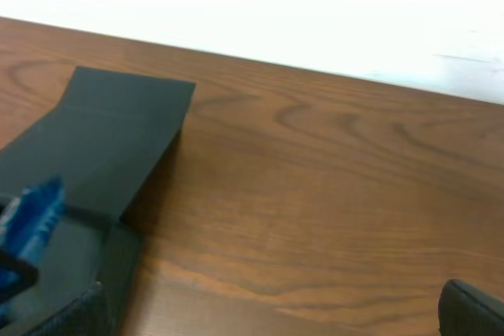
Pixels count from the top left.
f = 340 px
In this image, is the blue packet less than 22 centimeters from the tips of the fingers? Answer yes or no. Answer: No.
